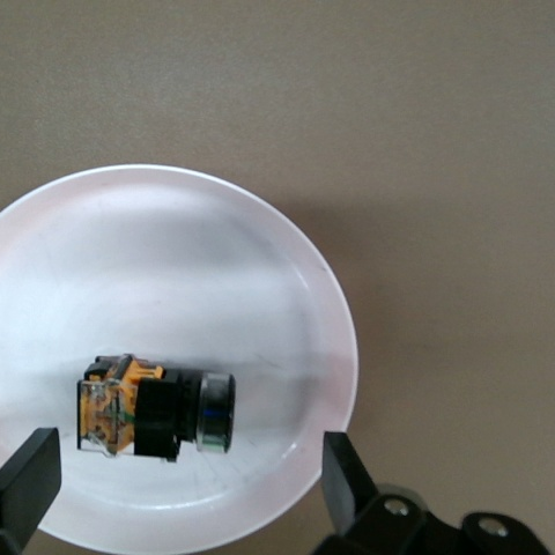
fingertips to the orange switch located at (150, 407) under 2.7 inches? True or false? True
